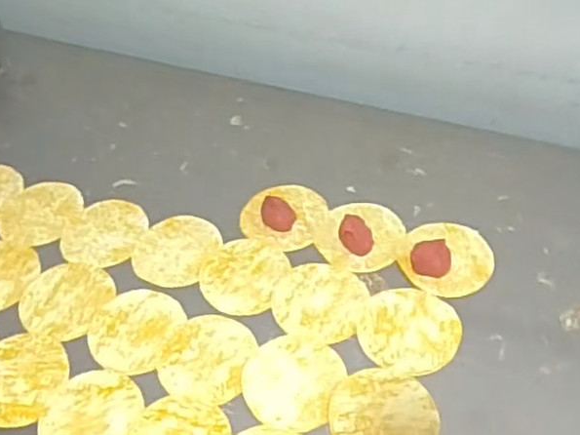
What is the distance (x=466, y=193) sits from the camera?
672 millimetres

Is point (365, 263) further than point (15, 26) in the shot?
No

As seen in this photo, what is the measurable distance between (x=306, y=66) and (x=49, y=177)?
31.0cm

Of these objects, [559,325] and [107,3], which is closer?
[559,325]

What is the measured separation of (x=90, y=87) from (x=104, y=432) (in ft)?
1.428

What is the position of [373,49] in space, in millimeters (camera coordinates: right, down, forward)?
(92, -184, 751)

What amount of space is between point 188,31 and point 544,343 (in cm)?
54.5

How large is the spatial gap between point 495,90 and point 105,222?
432 millimetres

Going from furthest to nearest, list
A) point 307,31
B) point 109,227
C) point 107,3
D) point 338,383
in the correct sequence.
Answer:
point 107,3 > point 307,31 > point 109,227 > point 338,383

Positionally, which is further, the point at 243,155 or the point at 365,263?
the point at 243,155

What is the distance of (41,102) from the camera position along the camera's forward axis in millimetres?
798

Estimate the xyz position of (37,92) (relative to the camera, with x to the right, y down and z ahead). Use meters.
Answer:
(-0.301, -0.149, 0.813)

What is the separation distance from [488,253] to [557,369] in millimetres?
120

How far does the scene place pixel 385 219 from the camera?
2.145 ft

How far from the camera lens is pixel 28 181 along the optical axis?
710 mm

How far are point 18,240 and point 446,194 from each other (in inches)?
16.48

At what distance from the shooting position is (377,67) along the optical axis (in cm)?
75.9

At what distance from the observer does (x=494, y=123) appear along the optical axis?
0.761 metres

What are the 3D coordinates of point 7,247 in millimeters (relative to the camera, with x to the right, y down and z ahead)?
(-271, 29, 655)

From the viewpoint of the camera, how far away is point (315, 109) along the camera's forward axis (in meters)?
0.773

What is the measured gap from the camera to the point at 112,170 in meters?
0.715

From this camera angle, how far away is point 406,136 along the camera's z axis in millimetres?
727

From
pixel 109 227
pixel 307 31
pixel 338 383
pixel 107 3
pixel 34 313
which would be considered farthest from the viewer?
pixel 107 3
